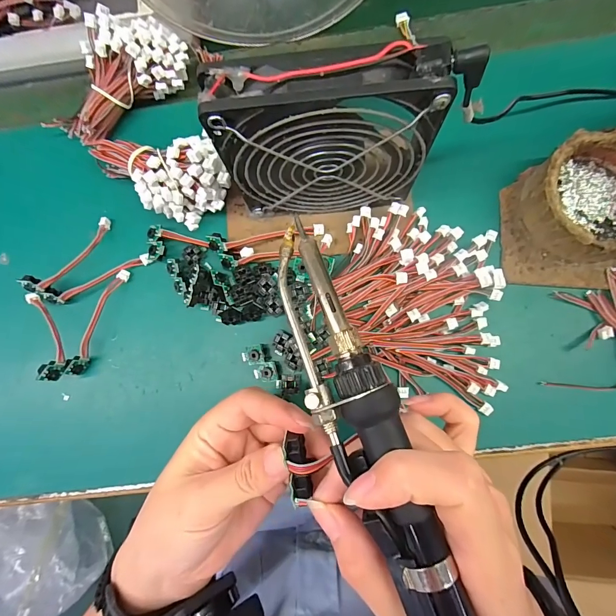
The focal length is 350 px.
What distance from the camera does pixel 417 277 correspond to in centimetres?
25.1

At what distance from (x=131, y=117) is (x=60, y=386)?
0.23 m

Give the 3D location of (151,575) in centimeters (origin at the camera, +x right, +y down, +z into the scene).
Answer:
(-8.0, 13.7, 18.0)

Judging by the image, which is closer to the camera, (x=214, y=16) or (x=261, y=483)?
(x=261, y=483)

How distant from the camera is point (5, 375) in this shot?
28.3cm

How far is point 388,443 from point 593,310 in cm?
22.1

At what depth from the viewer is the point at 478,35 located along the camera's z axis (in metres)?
0.29

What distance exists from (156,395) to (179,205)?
0.14 meters

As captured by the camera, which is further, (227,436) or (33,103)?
(33,103)

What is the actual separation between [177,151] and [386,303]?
18.6 centimetres

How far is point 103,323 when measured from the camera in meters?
0.28

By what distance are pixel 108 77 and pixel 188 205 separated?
0.386 feet

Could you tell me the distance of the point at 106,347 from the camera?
0.917 ft

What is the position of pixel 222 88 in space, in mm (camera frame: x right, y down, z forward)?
(-41, -105, 169)

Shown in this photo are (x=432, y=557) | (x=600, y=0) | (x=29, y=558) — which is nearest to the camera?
(x=432, y=557)

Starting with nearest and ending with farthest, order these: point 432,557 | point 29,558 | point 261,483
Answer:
point 432,557 → point 261,483 → point 29,558

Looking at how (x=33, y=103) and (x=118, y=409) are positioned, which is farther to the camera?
(x=33, y=103)

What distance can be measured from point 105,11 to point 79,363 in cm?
25.8

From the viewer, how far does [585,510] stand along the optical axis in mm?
942

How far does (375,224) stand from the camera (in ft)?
0.86

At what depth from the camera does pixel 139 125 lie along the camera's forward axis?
0.998ft

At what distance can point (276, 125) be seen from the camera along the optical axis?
169mm

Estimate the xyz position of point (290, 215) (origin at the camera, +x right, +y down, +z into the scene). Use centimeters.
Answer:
(-1.4, -7.2, 27.6)
